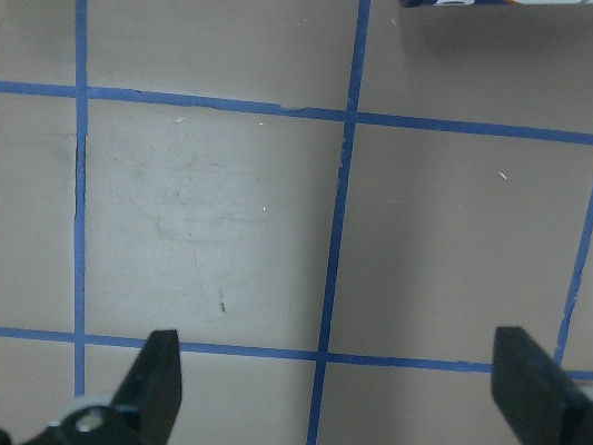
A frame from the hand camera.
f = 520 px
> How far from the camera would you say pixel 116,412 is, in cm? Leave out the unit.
10.7
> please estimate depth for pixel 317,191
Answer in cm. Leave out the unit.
48.5
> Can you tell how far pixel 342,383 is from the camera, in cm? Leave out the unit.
53.6
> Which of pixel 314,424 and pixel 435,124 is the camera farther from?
pixel 314,424
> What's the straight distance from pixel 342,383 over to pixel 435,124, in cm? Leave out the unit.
27.4
